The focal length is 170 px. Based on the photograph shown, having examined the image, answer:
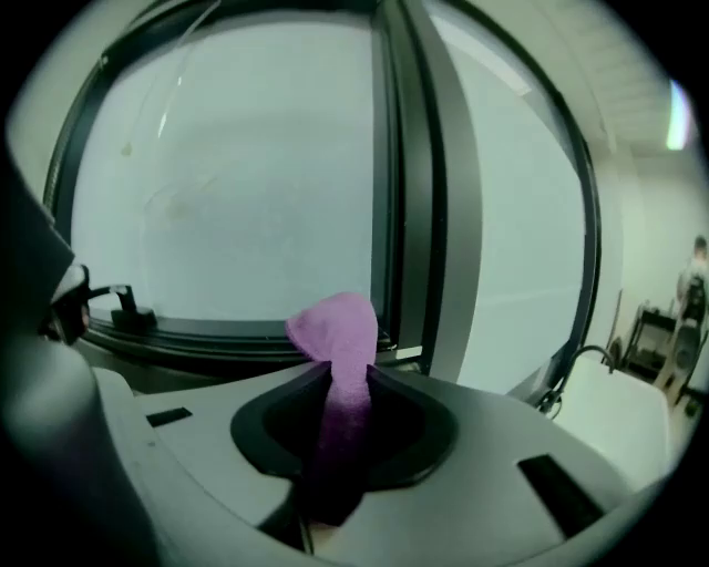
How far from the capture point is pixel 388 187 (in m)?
0.177

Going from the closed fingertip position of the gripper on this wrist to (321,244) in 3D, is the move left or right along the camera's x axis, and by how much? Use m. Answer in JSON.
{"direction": "left", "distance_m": 0.040}

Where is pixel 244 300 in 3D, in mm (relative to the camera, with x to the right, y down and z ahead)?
(-163, 28, 219)

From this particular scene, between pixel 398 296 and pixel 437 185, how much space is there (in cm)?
12.7

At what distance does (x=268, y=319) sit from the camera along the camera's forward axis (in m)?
0.229

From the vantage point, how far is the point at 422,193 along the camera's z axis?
15.5cm

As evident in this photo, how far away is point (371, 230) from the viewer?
0.237 metres

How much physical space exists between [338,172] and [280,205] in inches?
3.65

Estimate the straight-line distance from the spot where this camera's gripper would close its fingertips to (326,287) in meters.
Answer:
0.144

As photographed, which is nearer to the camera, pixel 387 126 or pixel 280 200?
pixel 387 126

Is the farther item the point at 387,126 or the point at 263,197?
the point at 263,197

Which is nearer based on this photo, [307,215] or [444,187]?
[444,187]

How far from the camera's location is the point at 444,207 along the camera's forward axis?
0.157 metres

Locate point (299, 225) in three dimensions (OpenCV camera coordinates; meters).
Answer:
(-0.077, -0.077, 0.218)

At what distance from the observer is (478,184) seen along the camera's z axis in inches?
6.29

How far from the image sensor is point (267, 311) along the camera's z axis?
22.7 cm

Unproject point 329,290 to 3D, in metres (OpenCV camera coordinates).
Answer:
(-0.037, 0.014, 0.240)

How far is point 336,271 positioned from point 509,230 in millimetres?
363

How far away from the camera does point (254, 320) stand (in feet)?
0.738

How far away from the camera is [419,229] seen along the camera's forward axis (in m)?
0.162

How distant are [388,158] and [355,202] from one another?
0.075m

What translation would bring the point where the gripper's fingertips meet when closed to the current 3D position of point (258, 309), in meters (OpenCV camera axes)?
(-0.135, -0.012, 0.118)

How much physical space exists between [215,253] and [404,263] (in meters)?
0.256

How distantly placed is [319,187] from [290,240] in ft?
0.276
